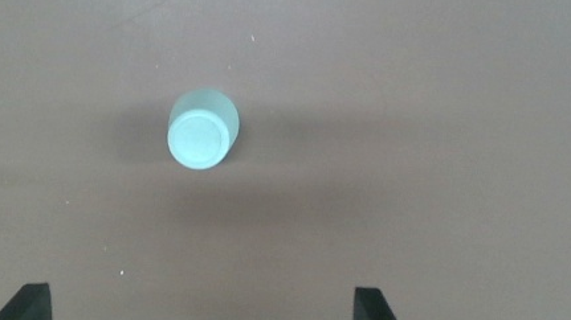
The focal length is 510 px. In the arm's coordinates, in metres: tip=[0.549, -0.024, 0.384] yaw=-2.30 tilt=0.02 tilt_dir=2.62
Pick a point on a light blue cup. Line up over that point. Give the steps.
Light blue cup: pixel (204, 117)
Spot straight below the gripper: (225, 134)
Gap right in the image ~ -0.018 m
Gap up in the image ~ 0.017 m
Image right, in the arm's axes = (cos(yaw), sin(yaw)) = (cos(-2.30), sin(-2.30)) = (-0.666, -0.746)
Image up, in the arm's axes = (-sin(yaw), cos(yaw)) = (0.746, -0.666)
Move = gap right * image right + gap up * image up = -0.018 * (-0.666, -0.746) + 0.017 * (0.746, -0.666) = (0.025, 0.002) m
Goal = tip + move = (0.549, -0.024) + (0.025, 0.002) = (0.574, -0.022) m
Length of the move = sqrt(0.025**2 + 0.002**2) = 0.025 m
Lined up before the move (within 0.02 m)? 0.025 >= 0.02, so no
